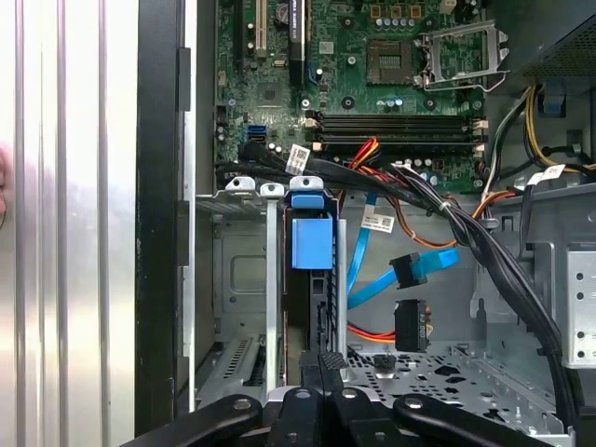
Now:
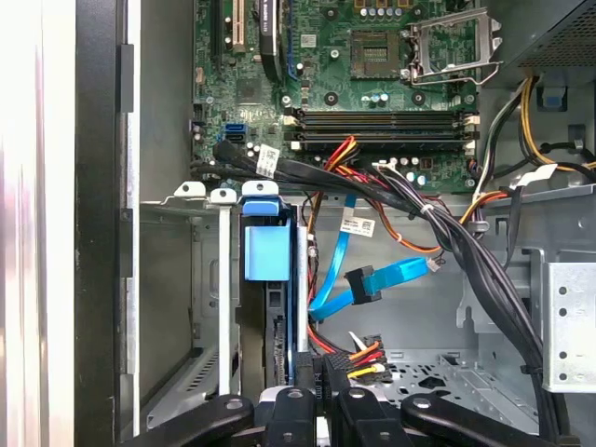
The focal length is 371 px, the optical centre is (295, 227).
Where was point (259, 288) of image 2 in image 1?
[303, 276]
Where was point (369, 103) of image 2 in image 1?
[384, 108]
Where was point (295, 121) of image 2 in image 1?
[316, 123]
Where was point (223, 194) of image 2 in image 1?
[271, 188]
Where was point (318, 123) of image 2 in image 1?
[336, 125]
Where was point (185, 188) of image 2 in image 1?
[236, 183]
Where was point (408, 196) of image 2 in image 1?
[427, 194]
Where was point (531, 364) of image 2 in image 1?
[548, 346]
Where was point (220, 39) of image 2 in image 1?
[242, 44]
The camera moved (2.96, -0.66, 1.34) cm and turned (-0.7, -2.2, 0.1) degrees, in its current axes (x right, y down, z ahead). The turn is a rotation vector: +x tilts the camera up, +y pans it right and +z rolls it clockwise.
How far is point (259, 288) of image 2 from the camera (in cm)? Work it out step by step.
In image 1: (303, 276)
Lens distortion: small
With the camera's turn undone = (303, 276) rotated by (0.7, 2.2, -0.1) degrees = (317, 271)
Parallax in x = 317 - 259 = 58 px
Pixels from centre = 317 - 295 = 22 px
Depth = (focal length * move right - pixels from centre * move ahead) / parallax = (371 * 2.96 - 22 * 1.34) / 58 = (1098.16 - 29.48) / 58 = 1068.68 / 58 = 18.4 cm
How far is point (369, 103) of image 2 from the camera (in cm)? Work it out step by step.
In image 1: (384, 108)
Lens distortion: small
With the camera's turn undone = (384, 108) rotated by (0.7, 2.2, -0.1) degrees = (399, 102)
Parallax in x = 399 - 369 = 30 px
Pixels from centre = 399 - 295 = 104 px
Depth = (focal length * move right - pixels from centre * move ahead) / parallax = (371 * 2.96 - 104 * 1.34) / 30 = (1098.16 - 139.36) / 30 = 958.8 / 30 = 32.0 cm
